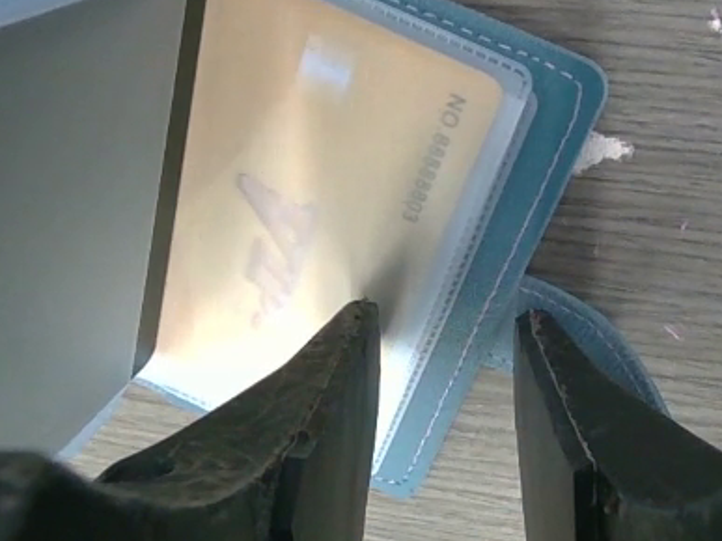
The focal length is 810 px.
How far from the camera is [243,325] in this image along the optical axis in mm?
161

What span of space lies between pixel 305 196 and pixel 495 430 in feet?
0.207

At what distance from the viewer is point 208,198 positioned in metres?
0.149

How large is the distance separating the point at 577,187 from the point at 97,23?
0.077 metres

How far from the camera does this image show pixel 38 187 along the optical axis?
11.3cm

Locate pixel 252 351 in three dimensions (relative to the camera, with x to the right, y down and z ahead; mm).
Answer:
(-21, 16, 164)

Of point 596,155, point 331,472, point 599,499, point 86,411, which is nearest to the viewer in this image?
point 599,499

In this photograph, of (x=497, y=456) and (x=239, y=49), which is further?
(x=497, y=456)

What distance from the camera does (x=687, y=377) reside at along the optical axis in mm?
146

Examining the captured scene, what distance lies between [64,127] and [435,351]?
7.5 cm

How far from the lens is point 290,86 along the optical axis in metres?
0.135

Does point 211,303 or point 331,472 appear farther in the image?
point 211,303

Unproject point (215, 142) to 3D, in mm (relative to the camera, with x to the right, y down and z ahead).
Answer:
(-25, -22, 143)

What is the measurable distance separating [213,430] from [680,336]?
90 millimetres

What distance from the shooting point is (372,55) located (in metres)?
0.128

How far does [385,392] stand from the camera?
0.525 ft

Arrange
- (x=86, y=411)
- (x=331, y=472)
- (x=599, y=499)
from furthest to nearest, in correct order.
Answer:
(x=86, y=411)
(x=331, y=472)
(x=599, y=499)

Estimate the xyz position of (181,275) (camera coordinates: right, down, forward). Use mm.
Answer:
(-33, 1, 159)

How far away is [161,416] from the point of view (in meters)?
0.192

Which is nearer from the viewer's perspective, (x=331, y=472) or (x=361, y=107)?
(x=331, y=472)

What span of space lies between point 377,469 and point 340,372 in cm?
6.9

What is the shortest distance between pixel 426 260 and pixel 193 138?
0.046m

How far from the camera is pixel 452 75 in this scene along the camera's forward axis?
0.412 ft
